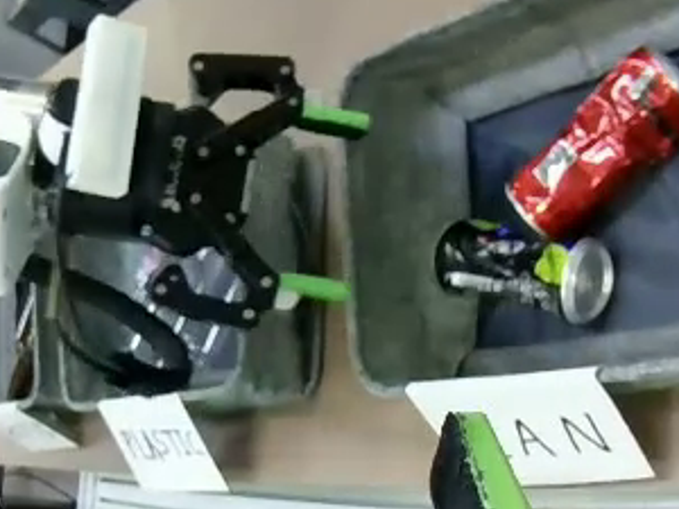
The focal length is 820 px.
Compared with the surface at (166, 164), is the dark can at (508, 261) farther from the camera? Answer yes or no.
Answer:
Yes.
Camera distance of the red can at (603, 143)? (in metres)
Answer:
Roughly 0.463 meters.
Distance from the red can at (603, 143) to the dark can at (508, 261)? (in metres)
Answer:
Roughly 0.092 meters.
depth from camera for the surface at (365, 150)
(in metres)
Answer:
Roughly 0.558 meters.
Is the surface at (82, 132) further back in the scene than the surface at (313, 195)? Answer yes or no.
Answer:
No.
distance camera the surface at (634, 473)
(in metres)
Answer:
Roughly 0.440 meters.
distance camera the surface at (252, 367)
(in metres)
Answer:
Roughly 0.607 meters.
